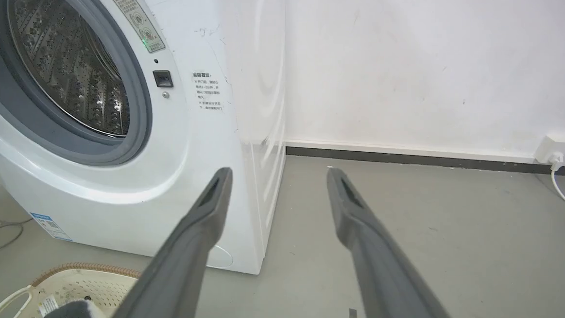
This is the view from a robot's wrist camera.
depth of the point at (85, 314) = 408 millimeters
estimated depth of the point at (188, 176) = 384 millimeters
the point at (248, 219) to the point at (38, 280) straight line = 424 millimeters
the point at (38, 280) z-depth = 416 millimeters
